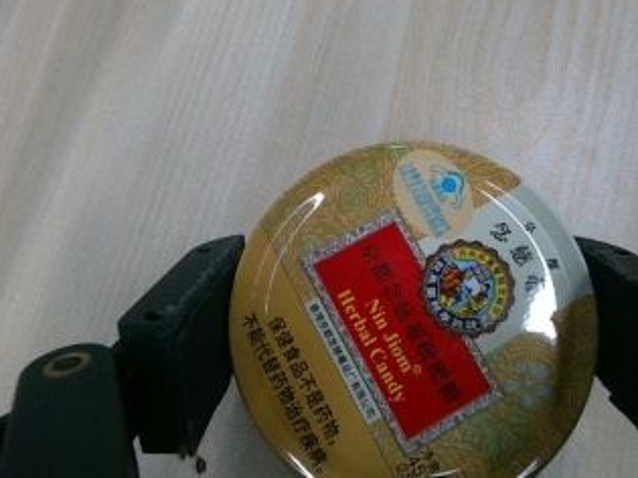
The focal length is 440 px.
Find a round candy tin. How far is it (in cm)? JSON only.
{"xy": [412, 323], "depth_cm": 7.5}
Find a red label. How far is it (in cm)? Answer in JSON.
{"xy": [430, 379], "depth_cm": 8.1}
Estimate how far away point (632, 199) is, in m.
0.114
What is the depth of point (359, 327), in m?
0.074
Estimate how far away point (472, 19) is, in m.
0.123
